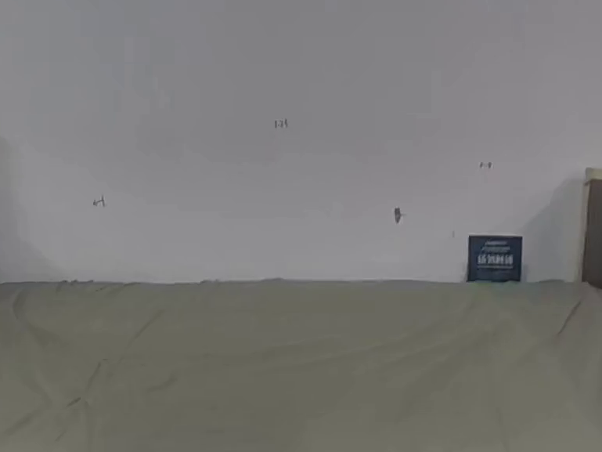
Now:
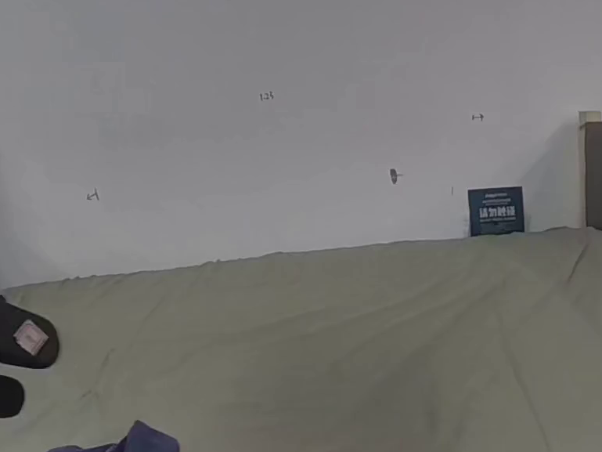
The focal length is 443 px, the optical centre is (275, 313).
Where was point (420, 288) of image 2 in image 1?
[412, 329]
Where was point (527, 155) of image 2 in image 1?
[530, 206]
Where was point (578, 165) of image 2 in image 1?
[579, 221]
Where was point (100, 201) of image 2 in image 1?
[106, 208]
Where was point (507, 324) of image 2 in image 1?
[494, 373]
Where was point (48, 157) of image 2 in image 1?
[59, 157]
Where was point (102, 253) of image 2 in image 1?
[102, 259]
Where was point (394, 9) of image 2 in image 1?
[414, 51]
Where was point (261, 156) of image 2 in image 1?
[269, 182]
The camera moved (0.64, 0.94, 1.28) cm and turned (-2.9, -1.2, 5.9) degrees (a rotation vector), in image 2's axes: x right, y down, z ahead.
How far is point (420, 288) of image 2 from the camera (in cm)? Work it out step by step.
In image 1: (412, 329)
Lens distortion: small
Corrected for the turn = (412, 329) rotated by (2.9, 1.2, -5.9) degrees = (422, 292)
Parallax in y = 292 - 288 = 4 px, too small to triangulate
Estimated depth: about 82.0 cm
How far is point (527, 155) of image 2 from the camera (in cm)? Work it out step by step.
In image 1: (530, 206)
Lens distortion: too large to triangulate
Estimated depth: about 114.7 cm
